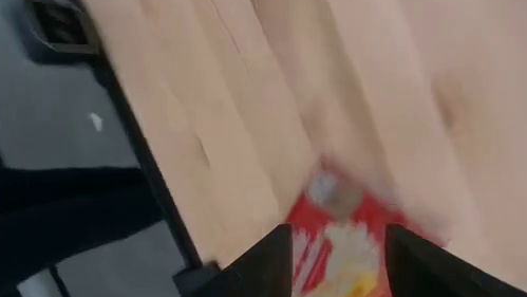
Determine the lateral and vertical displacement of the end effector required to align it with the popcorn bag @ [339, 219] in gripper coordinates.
right: 12 millimetres, down: 65 millimetres

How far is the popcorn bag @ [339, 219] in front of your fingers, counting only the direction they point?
135 millimetres

